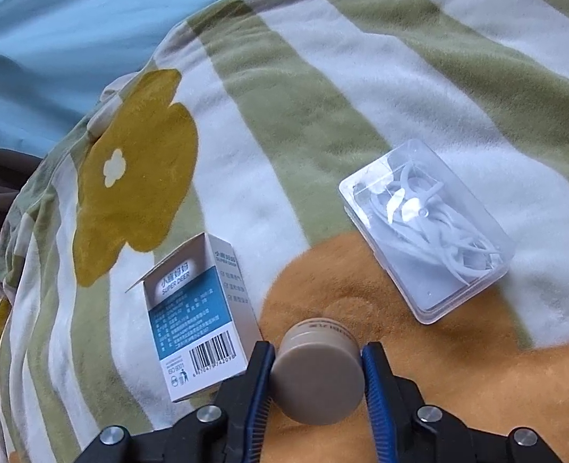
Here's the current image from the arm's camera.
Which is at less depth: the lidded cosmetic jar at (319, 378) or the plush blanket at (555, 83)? lidded cosmetic jar
